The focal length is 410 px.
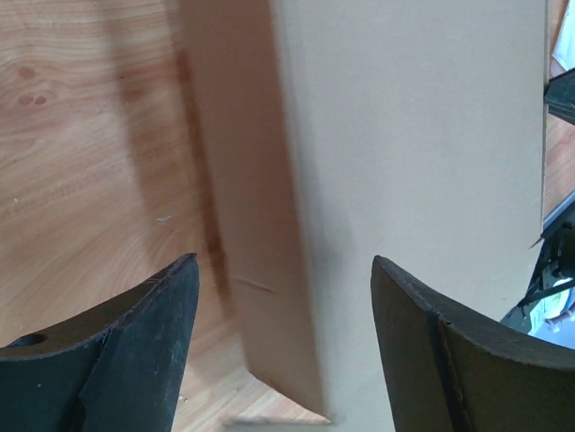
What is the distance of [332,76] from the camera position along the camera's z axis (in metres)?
0.150

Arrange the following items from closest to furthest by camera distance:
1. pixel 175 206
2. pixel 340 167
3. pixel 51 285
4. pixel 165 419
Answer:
pixel 165 419 → pixel 340 167 → pixel 51 285 → pixel 175 206

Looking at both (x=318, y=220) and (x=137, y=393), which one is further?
(x=318, y=220)

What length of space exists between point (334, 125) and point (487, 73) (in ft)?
0.434

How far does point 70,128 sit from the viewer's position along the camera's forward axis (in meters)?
0.176

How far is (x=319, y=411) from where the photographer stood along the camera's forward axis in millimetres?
171

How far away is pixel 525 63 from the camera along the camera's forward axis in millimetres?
266

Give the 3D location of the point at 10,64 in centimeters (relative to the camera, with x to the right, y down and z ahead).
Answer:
(-11.1, -6.1, 16.1)

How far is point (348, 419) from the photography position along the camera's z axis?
17.2 centimetres

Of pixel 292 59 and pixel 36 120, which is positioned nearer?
pixel 292 59

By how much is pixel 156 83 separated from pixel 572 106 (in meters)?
0.291

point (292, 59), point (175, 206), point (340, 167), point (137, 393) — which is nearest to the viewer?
point (137, 393)

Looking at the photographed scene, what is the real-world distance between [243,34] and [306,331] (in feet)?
0.377

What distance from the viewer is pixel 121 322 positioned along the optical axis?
0.279 ft

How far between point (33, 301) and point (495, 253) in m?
0.265

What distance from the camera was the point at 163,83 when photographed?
197 millimetres

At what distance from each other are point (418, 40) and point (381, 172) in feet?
0.212

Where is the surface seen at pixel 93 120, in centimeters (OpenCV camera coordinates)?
(-8.7, -4.3, 18.1)

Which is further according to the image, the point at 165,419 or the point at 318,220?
the point at 318,220

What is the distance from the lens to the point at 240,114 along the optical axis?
0.507 ft

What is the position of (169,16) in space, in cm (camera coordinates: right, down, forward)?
(-5.7, -9.6, 19.4)

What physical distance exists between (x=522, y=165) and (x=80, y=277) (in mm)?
281

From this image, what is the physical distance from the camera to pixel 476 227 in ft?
0.790
